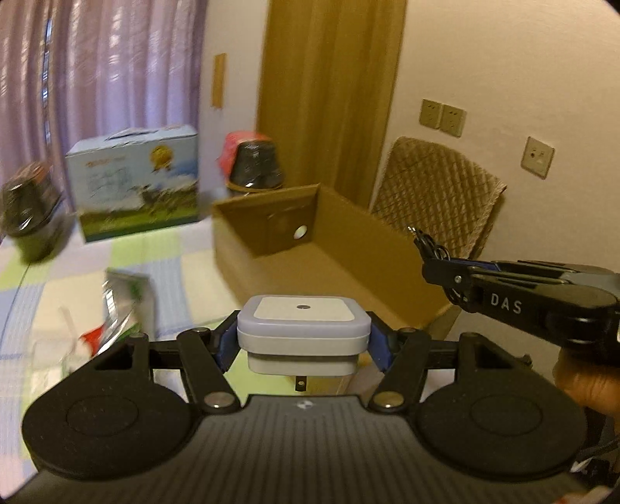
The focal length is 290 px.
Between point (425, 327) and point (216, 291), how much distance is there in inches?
12.87

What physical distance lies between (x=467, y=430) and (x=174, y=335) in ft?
1.306

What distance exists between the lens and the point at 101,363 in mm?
68

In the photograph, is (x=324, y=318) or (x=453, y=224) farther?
(x=453, y=224)

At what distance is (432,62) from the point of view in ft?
2.421

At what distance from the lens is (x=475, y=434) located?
0.042 meters

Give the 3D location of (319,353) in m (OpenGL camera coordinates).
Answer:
(0.006, -0.046, -0.118)

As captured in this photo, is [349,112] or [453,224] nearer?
[453,224]

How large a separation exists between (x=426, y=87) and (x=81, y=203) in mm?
1012

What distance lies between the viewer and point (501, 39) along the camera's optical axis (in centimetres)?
51.1

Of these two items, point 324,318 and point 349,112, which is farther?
point 349,112

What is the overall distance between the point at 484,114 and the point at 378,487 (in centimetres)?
89.8

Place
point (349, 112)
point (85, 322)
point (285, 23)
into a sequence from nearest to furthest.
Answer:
point (85, 322) → point (285, 23) → point (349, 112)

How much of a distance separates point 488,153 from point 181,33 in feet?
4.602

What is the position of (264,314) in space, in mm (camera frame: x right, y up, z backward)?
(-18, -30, -125)

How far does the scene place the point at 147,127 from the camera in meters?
1.219

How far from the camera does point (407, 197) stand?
894 mm

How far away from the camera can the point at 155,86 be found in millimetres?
1122

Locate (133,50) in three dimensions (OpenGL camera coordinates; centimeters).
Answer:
(-82.6, 94.2, -96.3)

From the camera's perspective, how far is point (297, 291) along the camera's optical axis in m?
0.479

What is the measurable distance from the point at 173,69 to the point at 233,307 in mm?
1293

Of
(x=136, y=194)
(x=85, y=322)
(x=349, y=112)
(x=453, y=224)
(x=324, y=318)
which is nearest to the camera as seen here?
(x=324, y=318)

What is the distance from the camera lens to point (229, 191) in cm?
60.6
